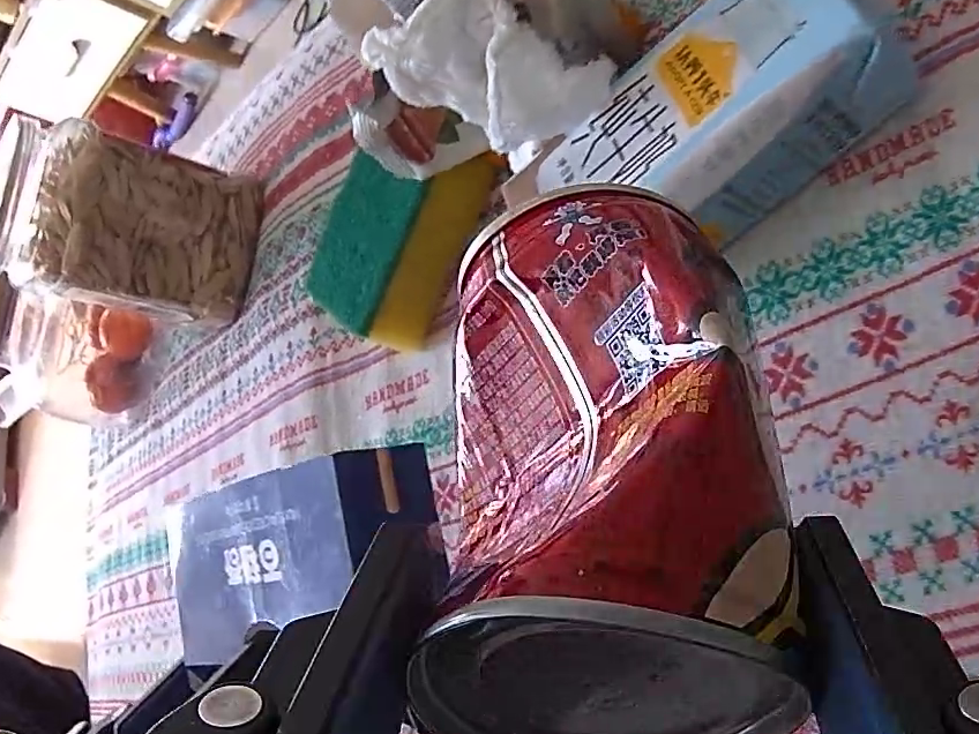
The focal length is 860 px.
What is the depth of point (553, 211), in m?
0.111
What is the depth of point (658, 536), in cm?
8.4
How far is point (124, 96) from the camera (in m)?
1.392
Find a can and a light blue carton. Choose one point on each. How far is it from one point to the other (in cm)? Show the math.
Can: pixel (608, 410), depth ≈ 9.4 cm
Light blue carton: pixel (747, 109), depth ≈ 21.1 cm
Gap across the image ≈ 7.1 cm
Depth gap = 21.1 - 9.4 = 11.7 cm
Straight-line distance = √(gap across the image² + depth gap²) = √(7.1² + 11.7²) = 13.7 cm
